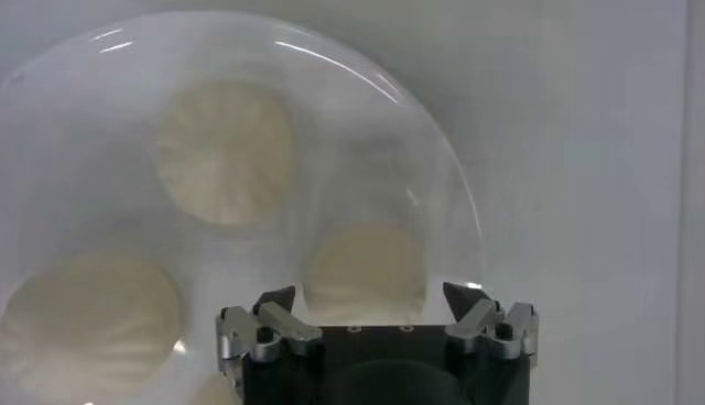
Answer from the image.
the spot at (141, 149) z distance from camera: 20.7 cm
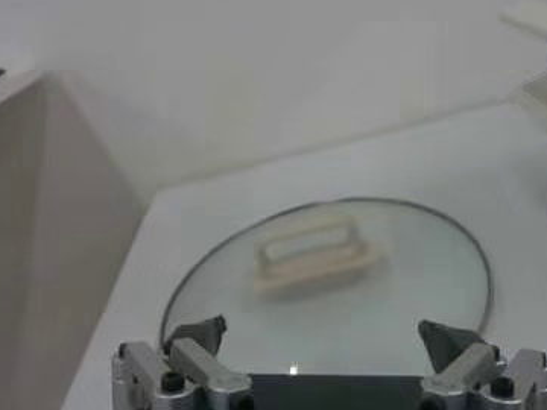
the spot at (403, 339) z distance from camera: 35.3 cm
